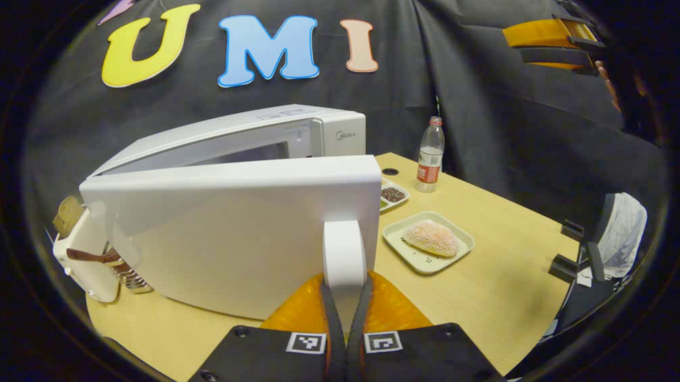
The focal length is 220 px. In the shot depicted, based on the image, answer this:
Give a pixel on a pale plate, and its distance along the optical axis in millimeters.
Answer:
(417, 260), 375 millimeters

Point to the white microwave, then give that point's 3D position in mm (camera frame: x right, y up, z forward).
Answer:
(326, 129), at (-19, 98, 290)

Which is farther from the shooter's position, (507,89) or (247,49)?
(507,89)

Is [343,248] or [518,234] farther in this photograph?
[518,234]

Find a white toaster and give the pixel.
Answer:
[77,251]

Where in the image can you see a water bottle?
(431, 154)

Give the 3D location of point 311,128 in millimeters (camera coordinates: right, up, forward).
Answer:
(-42, 104, 299)

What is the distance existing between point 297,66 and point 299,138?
49.9cm

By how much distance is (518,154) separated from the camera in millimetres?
679

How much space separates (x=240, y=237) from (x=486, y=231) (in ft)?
1.68

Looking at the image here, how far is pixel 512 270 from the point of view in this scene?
0.30 meters

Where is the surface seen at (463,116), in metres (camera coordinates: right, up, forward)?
(0.547, 0.367, 0.785)

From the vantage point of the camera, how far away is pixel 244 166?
12.3 cm

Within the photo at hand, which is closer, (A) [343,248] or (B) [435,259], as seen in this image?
(A) [343,248]

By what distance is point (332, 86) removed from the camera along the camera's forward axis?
71.4 centimetres

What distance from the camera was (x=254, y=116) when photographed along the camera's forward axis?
1.071 feet

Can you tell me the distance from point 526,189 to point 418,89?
76.4cm

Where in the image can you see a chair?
(609,251)

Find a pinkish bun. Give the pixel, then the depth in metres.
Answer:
[431,237], 0.387 metres

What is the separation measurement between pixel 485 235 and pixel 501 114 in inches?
25.80

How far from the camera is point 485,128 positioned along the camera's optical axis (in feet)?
2.50

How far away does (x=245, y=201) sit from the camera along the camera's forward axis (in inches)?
4.65

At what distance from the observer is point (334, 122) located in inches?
11.45
